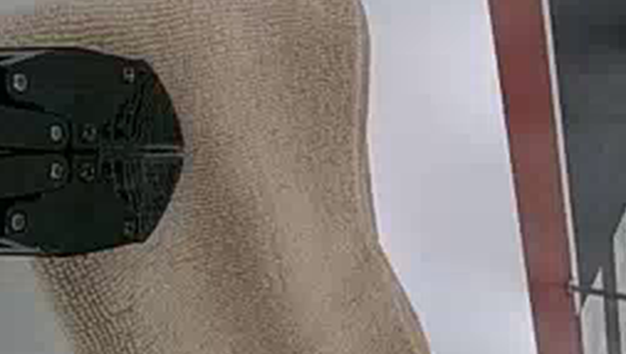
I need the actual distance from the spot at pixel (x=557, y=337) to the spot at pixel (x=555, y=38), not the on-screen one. 5.9 feet
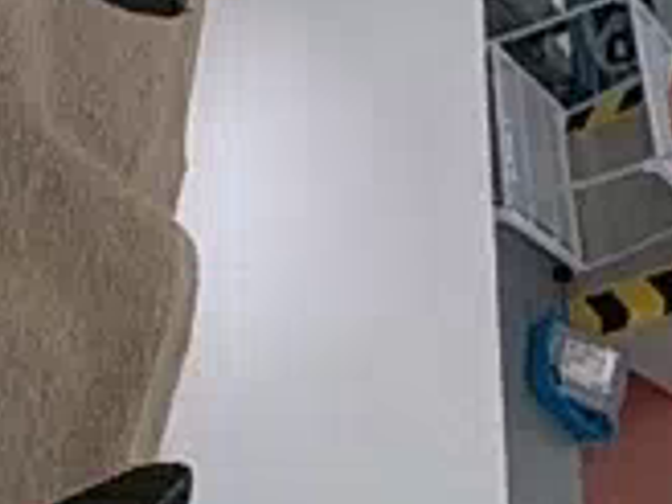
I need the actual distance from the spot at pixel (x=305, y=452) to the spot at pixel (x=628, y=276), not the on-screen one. 6.8 feet
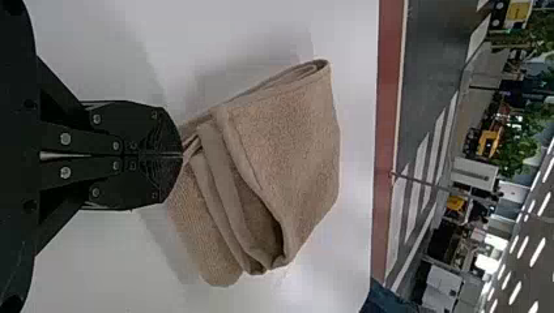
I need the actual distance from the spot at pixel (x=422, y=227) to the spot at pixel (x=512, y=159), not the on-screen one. 14.3 feet
